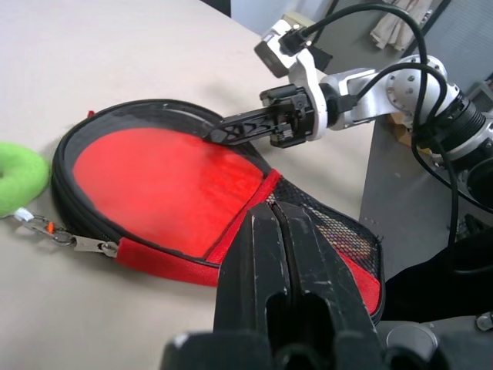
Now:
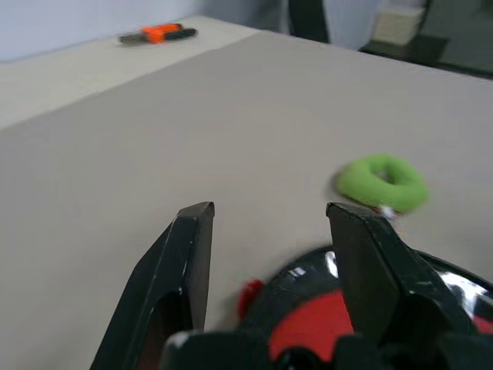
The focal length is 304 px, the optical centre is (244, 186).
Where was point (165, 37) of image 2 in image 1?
out of view
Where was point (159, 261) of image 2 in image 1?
on the gripper
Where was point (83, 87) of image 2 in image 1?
out of view
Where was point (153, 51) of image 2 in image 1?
out of view
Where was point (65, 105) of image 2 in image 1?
out of view
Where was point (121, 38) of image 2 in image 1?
out of view
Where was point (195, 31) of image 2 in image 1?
out of view
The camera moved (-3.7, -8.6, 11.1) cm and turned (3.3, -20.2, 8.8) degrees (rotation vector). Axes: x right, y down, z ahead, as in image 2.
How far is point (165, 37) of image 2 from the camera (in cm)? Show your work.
Same point in image 1: out of view, so can't triangulate
Depth by eye ≈ 59.6 cm
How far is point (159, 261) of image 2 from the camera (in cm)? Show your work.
Same point in image 1: it moves with the camera, so can't triangulate
Depth by eye ≈ 6.6 cm
